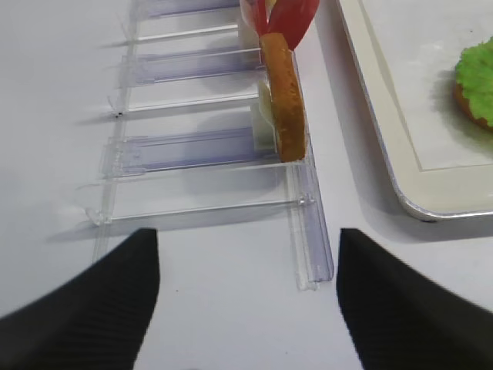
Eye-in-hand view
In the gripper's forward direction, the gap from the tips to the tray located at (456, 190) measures 6.5 inches.
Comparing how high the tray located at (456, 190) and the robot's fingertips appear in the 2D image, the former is higher.
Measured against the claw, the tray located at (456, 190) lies right.
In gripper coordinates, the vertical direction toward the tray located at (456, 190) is down.
